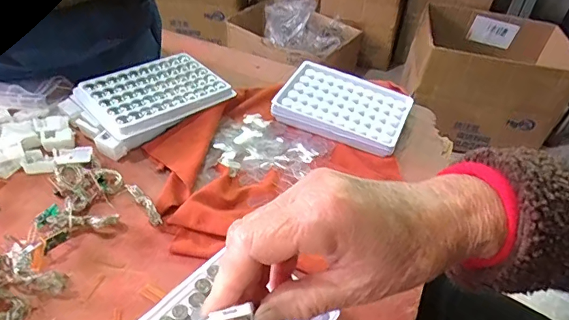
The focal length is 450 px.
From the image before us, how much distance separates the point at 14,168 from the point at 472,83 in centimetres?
107.0

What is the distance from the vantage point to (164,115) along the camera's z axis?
0.414 meters

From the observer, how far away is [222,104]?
45.2cm

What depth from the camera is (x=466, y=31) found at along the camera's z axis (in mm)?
1326

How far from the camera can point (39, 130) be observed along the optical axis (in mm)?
394

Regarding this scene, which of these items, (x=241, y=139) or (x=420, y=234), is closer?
(x=420, y=234)

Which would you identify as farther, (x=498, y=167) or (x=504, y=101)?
(x=504, y=101)

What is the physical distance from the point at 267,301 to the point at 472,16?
129.6 cm

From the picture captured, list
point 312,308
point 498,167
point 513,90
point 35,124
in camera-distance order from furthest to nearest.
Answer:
point 513,90, point 35,124, point 498,167, point 312,308

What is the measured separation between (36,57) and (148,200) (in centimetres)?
20.9

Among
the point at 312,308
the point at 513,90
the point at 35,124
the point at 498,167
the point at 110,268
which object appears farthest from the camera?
the point at 513,90

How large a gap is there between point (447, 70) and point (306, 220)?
1.045 m

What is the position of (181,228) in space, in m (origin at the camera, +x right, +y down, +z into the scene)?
(-0.079, 0.052, 0.341)

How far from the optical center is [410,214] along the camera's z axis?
0.718ft

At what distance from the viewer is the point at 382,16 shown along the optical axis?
4.979 ft

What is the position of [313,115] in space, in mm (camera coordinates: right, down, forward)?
(29, -45, 451)

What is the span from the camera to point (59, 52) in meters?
0.443

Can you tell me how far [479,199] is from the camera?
0.241 meters

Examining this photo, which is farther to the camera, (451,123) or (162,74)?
(451,123)

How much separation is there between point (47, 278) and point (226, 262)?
0.152 metres

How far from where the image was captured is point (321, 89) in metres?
0.486

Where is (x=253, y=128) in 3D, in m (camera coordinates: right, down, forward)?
(-0.031, -0.031, 0.449)

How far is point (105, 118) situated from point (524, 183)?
335 millimetres
